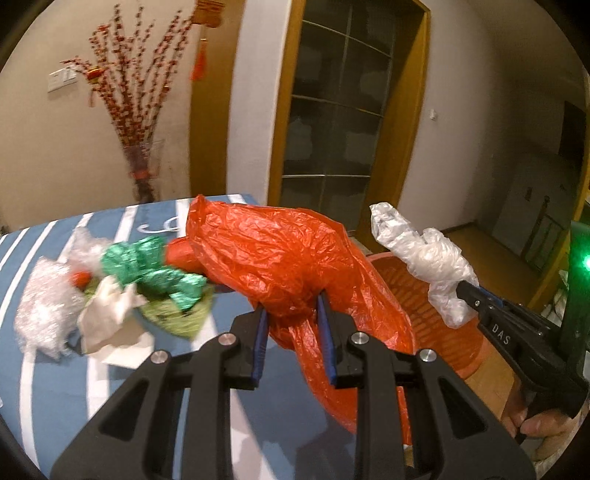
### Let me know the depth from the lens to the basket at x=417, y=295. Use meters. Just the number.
0.435

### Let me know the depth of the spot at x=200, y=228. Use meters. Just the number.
0.118

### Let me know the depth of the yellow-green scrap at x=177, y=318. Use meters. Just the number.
0.222

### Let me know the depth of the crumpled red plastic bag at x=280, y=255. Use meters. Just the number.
0.110

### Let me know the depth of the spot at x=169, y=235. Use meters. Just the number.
0.366

